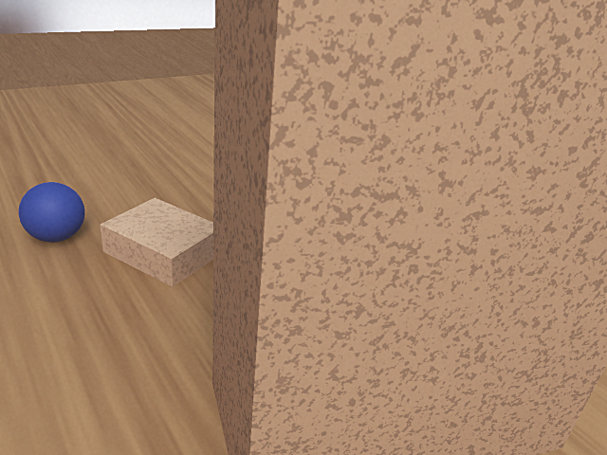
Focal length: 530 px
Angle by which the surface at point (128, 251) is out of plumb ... 0°
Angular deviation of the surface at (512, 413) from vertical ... 0°
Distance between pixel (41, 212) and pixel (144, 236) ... 7 centimeters
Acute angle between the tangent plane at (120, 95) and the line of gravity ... 90°
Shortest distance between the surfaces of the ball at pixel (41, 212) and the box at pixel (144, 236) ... 2 centimeters
